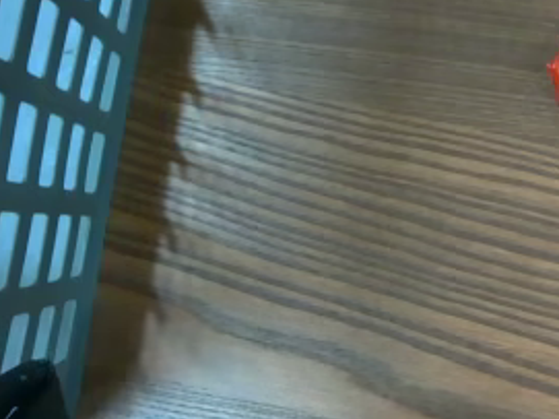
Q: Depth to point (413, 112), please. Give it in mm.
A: It's roughly 329 millimetres from the lens.
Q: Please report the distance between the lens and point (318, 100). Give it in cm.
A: 34.0 centimetres, roughly.
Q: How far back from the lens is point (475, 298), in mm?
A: 318 millimetres.
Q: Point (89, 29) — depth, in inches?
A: Somewhere near 10.9 inches.
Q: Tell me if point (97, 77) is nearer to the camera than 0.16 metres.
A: No.
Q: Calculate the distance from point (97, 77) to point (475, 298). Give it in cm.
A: I'd say 19.8 centimetres.
